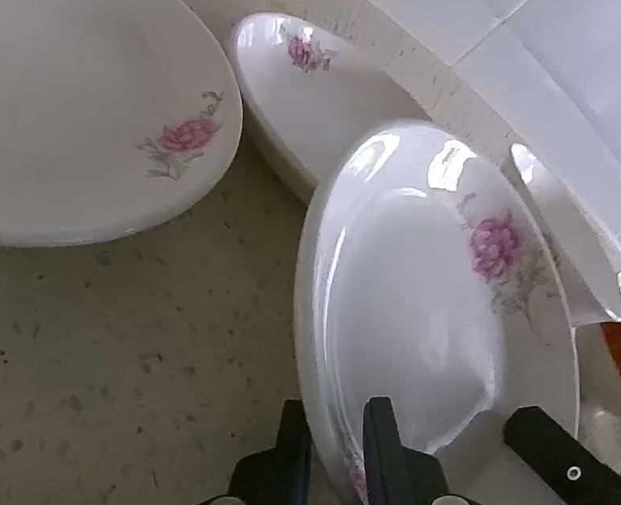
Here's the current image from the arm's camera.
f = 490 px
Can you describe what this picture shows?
White dishes decorated with pink flowers are on a speckled counter beside white tiles, with black gripper parts at the bottom of the view.

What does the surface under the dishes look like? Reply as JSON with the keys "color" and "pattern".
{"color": "greyish beige", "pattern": "speckled"}

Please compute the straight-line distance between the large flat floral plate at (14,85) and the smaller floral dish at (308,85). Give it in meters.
around 0.134 meters

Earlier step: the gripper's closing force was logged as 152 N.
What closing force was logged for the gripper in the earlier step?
The logged closing force was 152 N.

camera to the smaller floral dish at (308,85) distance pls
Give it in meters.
around 0.213 meters

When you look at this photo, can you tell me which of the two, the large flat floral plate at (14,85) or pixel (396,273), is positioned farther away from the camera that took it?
pixel (396,273)

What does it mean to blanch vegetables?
Boil them briefly, then cool them in ice water.

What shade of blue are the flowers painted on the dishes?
The flowers on the dishes are pink, not blue.

